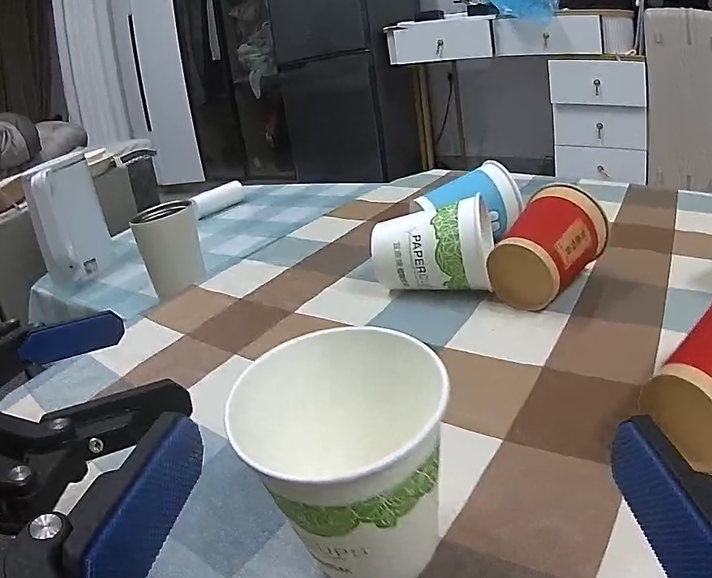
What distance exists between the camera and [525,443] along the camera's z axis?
0.226 m

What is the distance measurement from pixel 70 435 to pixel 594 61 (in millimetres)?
1770

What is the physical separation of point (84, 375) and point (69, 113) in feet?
10.959

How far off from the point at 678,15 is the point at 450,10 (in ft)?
3.716

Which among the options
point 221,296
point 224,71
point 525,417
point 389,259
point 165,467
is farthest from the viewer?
point 224,71

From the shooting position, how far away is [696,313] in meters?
0.287

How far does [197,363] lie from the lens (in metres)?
0.344

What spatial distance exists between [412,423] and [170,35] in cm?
306.7

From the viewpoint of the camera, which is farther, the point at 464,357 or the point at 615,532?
the point at 464,357

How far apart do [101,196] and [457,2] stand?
174.2cm

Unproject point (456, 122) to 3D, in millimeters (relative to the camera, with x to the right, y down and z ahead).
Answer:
(470, -792, 2240)

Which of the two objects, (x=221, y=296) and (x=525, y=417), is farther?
(x=221, y=296)

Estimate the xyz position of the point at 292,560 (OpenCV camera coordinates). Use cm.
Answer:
(-2.9, 11.5, 18.8)

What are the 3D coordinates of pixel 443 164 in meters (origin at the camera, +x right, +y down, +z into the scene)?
(0.412, -0.598, 2.304)

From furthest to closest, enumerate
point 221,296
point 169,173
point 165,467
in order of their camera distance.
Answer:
1. point 169,173
2. point 221,296
3. point 165,467

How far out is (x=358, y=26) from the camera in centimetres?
182.6

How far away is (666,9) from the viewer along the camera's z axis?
1192 mm

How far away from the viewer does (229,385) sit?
12.29 inches

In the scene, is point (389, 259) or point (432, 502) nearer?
point (432, 502)

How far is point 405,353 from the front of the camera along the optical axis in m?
0.171

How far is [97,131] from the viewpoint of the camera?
2.956m

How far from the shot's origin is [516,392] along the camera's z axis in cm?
26.0

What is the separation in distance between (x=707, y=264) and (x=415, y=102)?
1.974 metres
